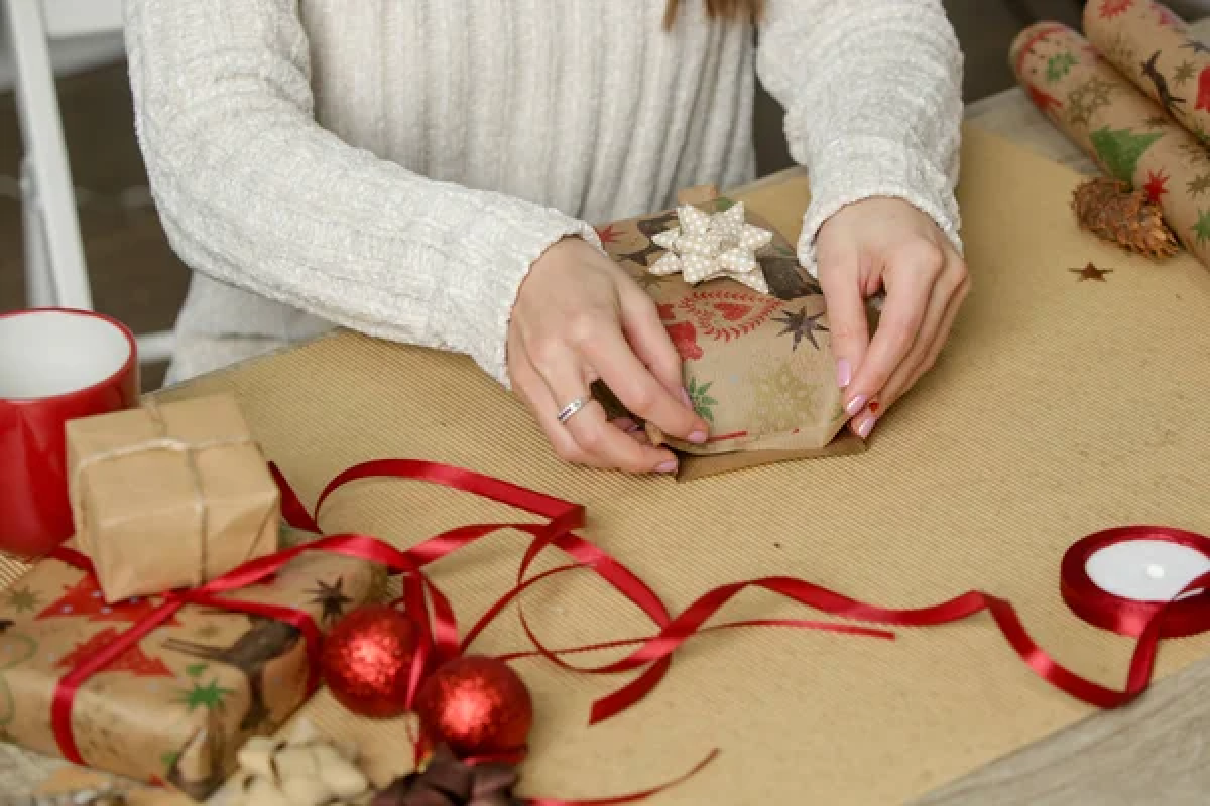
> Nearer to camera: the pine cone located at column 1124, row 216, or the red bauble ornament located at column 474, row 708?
red bauble ornament
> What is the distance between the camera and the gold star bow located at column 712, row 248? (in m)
1.49
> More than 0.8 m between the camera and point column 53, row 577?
Yes.
